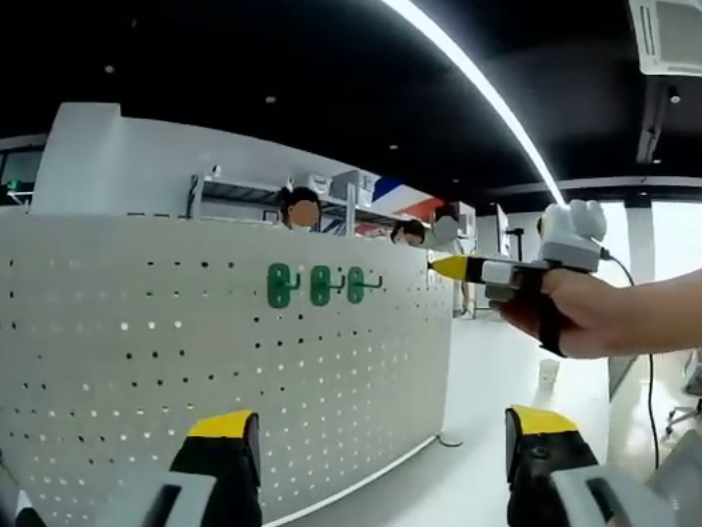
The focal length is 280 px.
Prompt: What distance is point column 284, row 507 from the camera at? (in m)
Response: Maybe 0.253 m.

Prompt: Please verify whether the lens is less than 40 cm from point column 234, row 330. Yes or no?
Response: yes

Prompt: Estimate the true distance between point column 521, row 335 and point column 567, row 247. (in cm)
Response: 146.0 cm

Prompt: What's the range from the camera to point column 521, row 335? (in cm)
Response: Somewhere near 137.2 cm.

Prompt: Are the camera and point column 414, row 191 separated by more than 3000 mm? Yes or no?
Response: yes

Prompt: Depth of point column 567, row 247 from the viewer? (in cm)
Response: It's 20.7 cm away.

